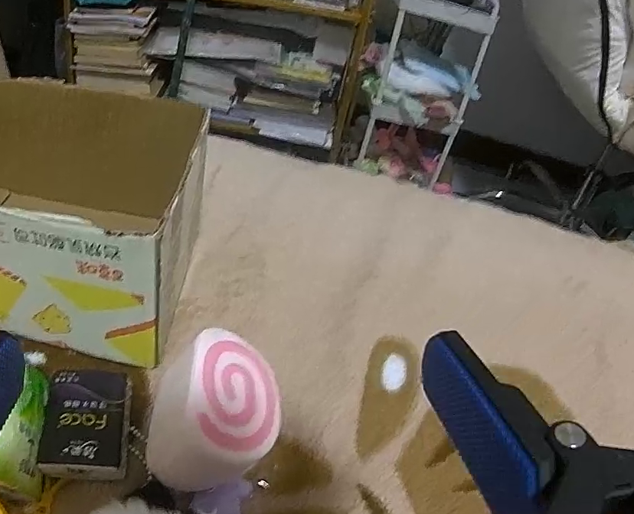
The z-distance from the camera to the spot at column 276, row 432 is 23 centimetres.
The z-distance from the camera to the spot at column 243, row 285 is 34 centimetres.
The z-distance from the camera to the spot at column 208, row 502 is 23 centimetres.
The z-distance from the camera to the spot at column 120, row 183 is 34 centimetres.
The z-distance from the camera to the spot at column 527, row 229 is 50 centimetres.
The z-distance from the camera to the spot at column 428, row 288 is 39 centimetres.
